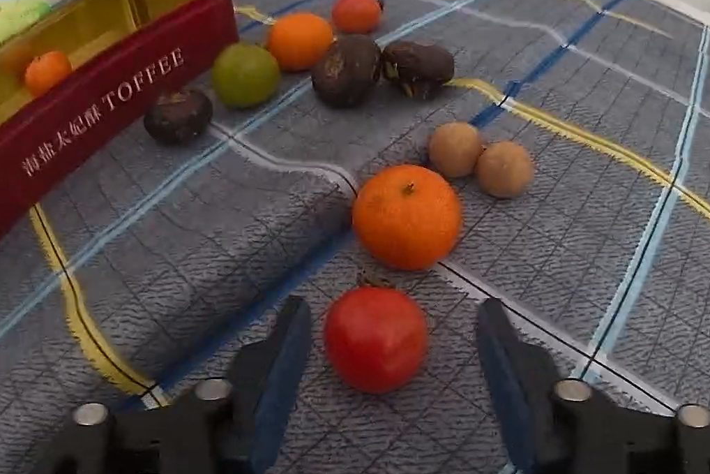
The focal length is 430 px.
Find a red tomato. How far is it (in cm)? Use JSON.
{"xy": [375, 331], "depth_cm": 11.2}
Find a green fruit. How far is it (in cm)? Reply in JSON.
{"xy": [243, 72], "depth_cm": 20.8}
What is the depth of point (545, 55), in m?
0.270
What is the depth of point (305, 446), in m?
0.111
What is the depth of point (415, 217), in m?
0.140
